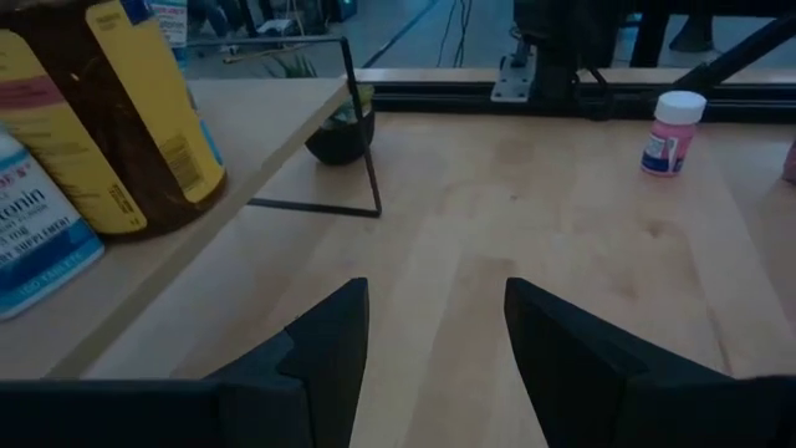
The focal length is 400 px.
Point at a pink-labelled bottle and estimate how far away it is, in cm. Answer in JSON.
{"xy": [680, 105], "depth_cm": 37.3}
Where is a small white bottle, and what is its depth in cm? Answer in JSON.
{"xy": [51, 244], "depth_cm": 16.4}
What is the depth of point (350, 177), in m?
0.492
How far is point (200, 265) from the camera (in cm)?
40.1
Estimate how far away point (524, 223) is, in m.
0.388
